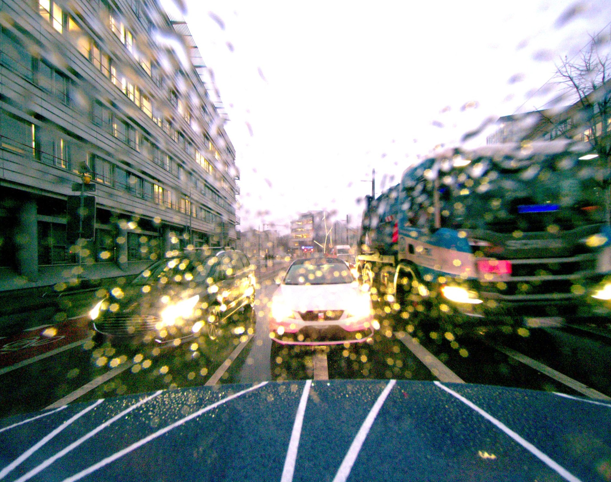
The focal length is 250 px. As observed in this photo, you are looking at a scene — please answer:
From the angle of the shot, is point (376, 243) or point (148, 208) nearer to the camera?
point (376, 243)

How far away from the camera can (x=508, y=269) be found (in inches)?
135

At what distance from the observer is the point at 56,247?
1323cm

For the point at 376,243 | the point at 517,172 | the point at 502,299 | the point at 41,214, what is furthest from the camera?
the point at 41,214

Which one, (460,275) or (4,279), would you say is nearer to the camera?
(460,275)

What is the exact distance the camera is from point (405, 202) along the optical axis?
4.16 metres

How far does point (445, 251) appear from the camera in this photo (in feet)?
11.8

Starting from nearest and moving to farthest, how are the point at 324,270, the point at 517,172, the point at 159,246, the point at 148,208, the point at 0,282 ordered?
the point at 517,172, the point at 324,270, the point at 0,282, the point at 148,208, the point at 159,246

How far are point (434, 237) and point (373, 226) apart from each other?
434 cm

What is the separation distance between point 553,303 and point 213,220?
3601cm

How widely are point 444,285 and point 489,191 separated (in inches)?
117

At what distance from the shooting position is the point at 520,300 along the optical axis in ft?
10.9

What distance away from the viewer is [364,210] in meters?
8.42

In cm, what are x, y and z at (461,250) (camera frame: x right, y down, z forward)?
(224, 15, 352)

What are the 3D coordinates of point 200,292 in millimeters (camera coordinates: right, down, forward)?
(-1818, 909, 4287)

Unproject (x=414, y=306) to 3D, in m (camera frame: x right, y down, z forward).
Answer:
(2.02, 1.21, 4.50)

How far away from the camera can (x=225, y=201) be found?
41.7 m

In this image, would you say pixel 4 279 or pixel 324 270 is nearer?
pixel 324 270

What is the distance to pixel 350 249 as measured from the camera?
3151cm

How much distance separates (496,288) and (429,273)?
2.87 ft

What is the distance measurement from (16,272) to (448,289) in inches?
649

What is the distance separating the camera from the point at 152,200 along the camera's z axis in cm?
2032

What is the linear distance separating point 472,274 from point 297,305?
2.59 meters
